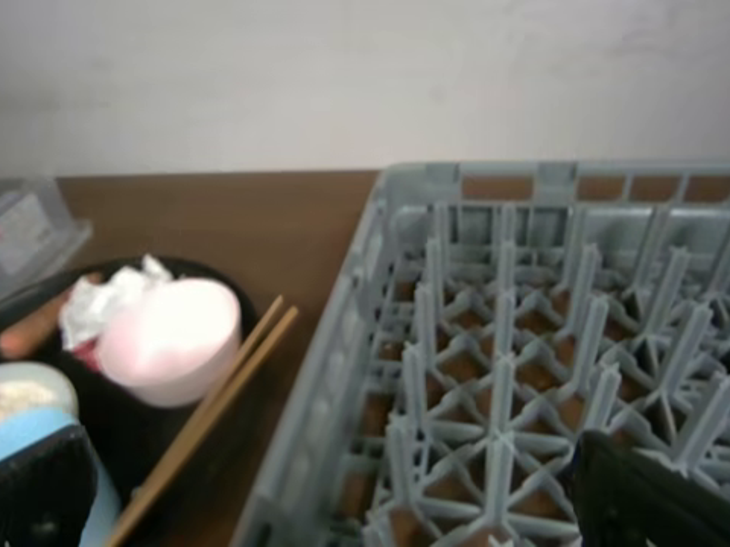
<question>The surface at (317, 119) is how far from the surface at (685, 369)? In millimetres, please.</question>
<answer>497 millimetres.</answer>
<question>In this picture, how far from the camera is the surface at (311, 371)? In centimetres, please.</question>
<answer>28.7 centimetres.</answer>
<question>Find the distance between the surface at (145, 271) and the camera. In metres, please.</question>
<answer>0.524 metres.</answer>
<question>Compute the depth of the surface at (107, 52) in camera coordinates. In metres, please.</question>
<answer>0.645 metres.</answer>
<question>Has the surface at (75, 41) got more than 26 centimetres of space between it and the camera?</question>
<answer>Yes.</answer>
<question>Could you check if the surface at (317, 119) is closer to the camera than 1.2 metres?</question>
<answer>Yes.</answer>
